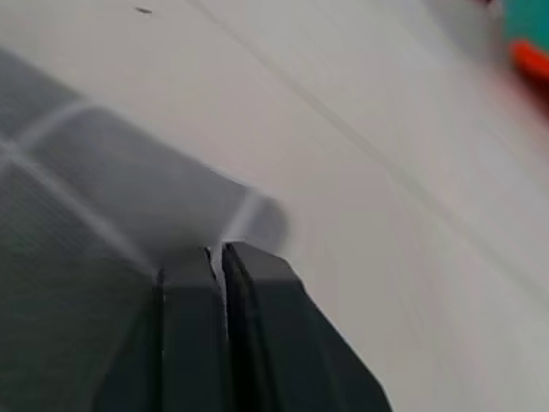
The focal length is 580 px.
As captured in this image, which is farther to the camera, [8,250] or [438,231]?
[438,231]

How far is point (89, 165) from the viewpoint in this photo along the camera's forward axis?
10.1 centimetres

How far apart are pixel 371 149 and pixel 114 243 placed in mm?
139

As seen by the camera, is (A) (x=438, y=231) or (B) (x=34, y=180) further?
(A) (x=438, y=231)

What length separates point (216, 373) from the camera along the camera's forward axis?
62 millimetres

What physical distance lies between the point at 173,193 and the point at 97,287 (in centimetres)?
2.9

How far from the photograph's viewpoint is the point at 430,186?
0.222 metres

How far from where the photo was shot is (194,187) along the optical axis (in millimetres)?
119

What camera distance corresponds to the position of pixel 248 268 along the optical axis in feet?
0.261

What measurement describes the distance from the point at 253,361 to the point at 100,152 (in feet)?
0.188

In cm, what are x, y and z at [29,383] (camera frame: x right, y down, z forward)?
(-3.4, 2.5, 7.6)

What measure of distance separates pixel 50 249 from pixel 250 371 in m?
0.042

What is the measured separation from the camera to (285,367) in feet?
0.208

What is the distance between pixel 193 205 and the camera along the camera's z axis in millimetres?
113

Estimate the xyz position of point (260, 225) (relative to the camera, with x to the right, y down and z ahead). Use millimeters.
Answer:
(-3, 4, 126)

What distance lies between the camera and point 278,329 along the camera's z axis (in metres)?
0.068

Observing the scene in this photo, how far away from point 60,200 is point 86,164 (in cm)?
1.0

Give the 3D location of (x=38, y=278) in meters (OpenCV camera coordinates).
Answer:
(-0.036, 0.011, 0.085)

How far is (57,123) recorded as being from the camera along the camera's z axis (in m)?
0.102

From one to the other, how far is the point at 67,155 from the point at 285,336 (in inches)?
2.17
